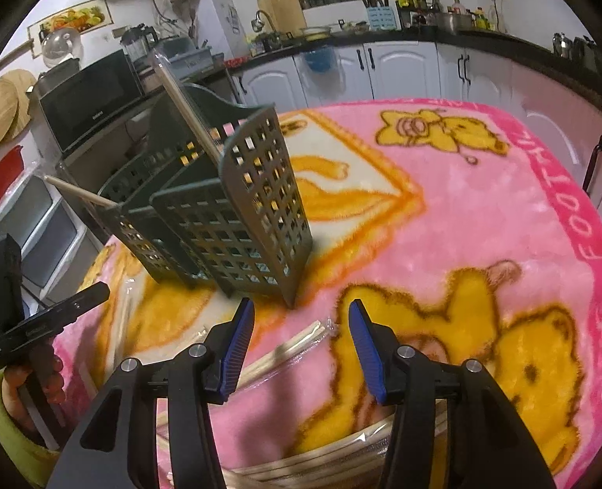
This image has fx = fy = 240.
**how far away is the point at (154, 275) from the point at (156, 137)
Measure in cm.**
Around 14.6 cm, point to point.

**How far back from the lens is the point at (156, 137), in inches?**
The depth is 7.0 in.

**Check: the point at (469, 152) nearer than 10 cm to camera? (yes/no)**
No.

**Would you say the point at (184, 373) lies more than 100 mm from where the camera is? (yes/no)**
No.

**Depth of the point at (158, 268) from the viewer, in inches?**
It's roughly 8.4 in from the lens.

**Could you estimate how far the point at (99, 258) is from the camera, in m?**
That's 0.333 m.

